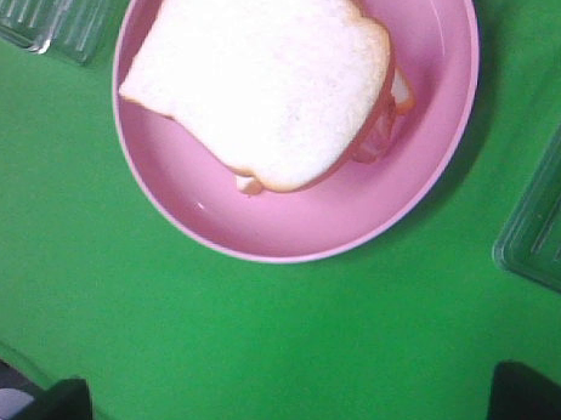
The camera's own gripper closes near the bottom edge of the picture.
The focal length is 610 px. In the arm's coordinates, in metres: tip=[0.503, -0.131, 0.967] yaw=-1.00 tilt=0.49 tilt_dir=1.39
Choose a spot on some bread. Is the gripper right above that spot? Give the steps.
Bread: pixel (276, 75)
Going straight down, the gripper lands at: (422, 301)
Error right in the picture: about -0.067 m
Error up in the picture: about 0.116 m
Picture right, in the arm's axes = (cos(yaw), sin(yaw)) = (cos(-1.00), sin(-1.00)) = (0.540, -0.841)
Picture up, in the arm's axes = (-sin(yaw), cos(yaw)) = (0.841, 0.540)
Move = error right * picture right + error up * picture up = -0.067 * (0.540, -0.841) + 0.116 * (0.841, 0.540) = (0.061, 0.119) m
Target = tip + move = (0.503, -0.131) + (0.061, 0.119) = (0.564, -0.012) m
Length of the move = sqrt(0.061^2 + 0.119^2) = 0.134 m
Lined up (within 0.02 m)? 0.134 >= 0.02, so no
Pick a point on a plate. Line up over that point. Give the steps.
Plate: pixel (319, 221)
Going straight down, the gripper lands at: (422, 301)
Error right in the picture: about -0.057 m
Error up in the picture: about 0.043 m
Picture right, in the arm's axes = (cos(yaw), sin(yaw)) = (cos(-1.00), sin(-1.00)) = (0.540, -0.841)
Picture up, in the arm's axes = (-sin(yaw), cos(yaw)) = (0.841, 0.540)
Move = error right * picture right + error up * picture up = -0.057 * (0.540, -0.841) + 0.043 * (0.841, 0.540) = (0.005, 0.071) m
Target = tip + move = (0.503, -0.131) + (0.005, 0.071) = (0.508, -0.060) m
Length of the move = sqrt(0.005^2 + 0.071^2) = 0.071 m
Already lined up (within 0.02 m)? 0.071 >= 0.02, so no
